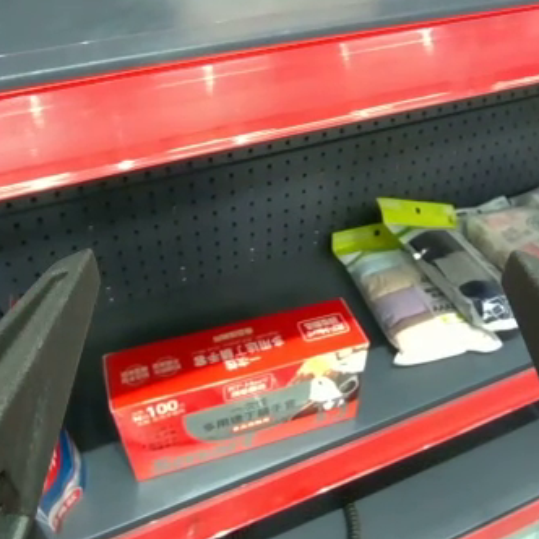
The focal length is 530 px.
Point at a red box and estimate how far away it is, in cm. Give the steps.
Pixel: (223, 388)
Opposite edges: (115, 419), (364, 357)
Apparent span = sqrt((364 - 115)**2 + (419 - 357)**2) = 257 px
Actual span ~ 23.5 cm
Distance from the camera = focal length * actual span / apparent span = 530 * 23.5 / 257 = 48.5 cm
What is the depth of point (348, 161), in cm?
71.1
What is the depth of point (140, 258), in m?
0.689
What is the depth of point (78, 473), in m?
0.515
